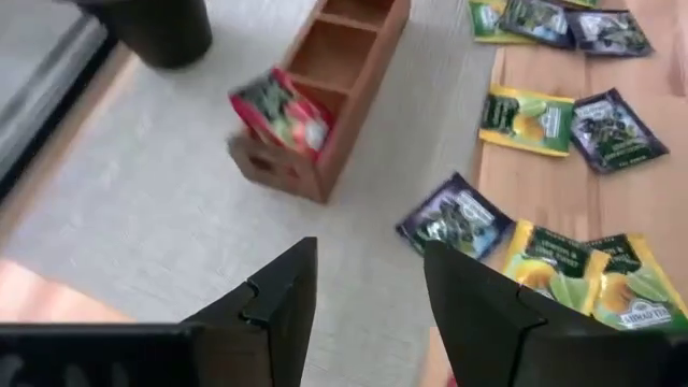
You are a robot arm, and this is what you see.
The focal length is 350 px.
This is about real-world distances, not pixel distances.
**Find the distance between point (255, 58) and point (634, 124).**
Somewhere around 37.5 cm.

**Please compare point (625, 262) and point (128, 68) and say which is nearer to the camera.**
That's point (625, 262).

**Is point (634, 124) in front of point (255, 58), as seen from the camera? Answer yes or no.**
Yes

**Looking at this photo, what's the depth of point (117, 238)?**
That's 29.5 cm.

